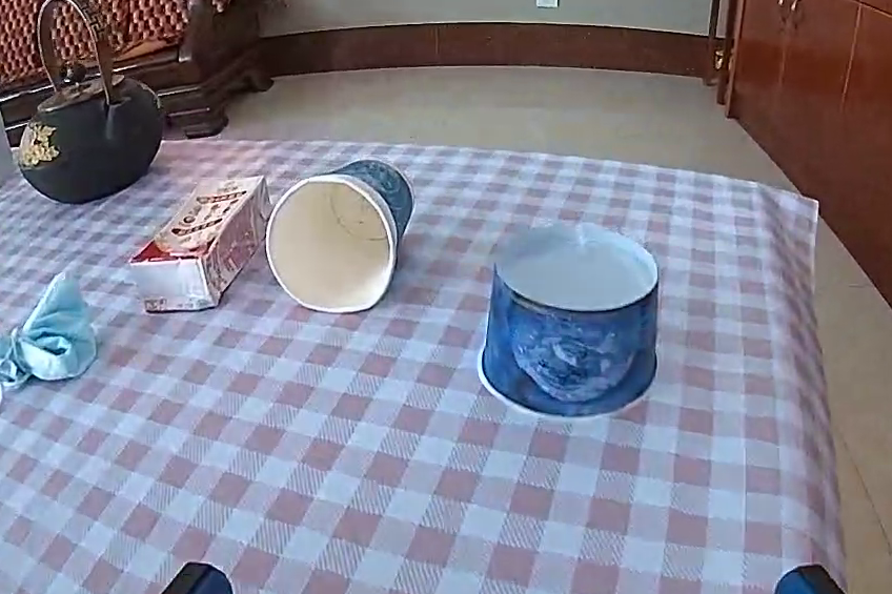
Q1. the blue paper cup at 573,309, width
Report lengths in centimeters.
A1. Best guess: 6.9 cm.

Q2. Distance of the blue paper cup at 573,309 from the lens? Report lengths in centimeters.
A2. I'd estimate 24.4 cm.

